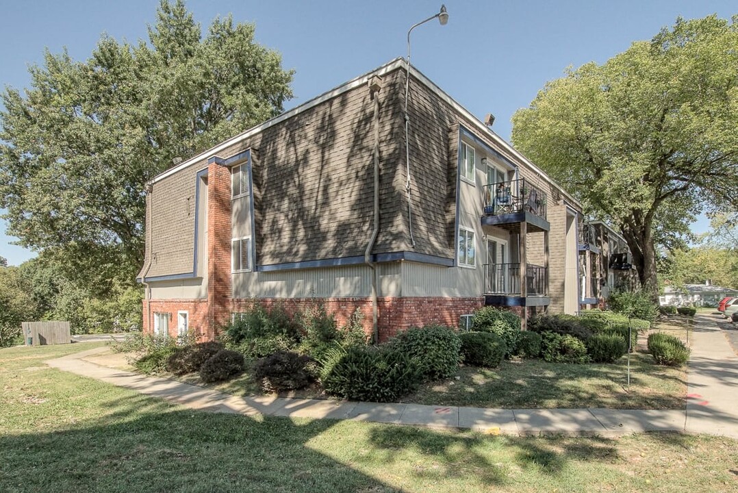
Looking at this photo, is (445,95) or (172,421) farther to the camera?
(445,95)

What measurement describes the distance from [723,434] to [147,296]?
20.9 meters

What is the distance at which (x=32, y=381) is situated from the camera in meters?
10.9

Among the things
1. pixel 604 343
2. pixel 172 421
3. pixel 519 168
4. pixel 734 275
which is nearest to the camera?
pixel 172 421

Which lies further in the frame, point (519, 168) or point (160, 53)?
point (160, 53)

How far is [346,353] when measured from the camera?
8.69 m

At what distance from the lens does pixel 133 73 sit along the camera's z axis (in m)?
24.1

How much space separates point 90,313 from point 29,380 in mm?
44026

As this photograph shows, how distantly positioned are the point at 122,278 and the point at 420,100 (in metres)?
28.7

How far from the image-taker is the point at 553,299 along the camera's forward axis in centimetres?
1908

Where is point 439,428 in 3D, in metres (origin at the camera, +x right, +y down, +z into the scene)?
(1.14, 2.93, 6.46)

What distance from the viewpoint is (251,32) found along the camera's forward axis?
90.9 feet

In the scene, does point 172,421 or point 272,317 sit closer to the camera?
point 172,421

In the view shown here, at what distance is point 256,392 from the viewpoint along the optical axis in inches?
349

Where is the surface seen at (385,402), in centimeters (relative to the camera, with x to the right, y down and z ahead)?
(32, 307, 791)

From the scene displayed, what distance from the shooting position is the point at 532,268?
16016mm

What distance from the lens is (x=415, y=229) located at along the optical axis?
10.9 m

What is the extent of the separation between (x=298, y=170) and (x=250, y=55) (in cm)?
1856

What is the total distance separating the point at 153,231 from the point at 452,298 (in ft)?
49.6

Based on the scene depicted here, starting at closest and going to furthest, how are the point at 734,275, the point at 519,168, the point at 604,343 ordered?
the point at 604,343, the point at 519,168, the point at 734,275

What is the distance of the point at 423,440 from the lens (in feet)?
19.3

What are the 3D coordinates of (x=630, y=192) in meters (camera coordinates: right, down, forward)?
(14.50, -2.98, 22.25)

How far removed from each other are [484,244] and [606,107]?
14.3 metres
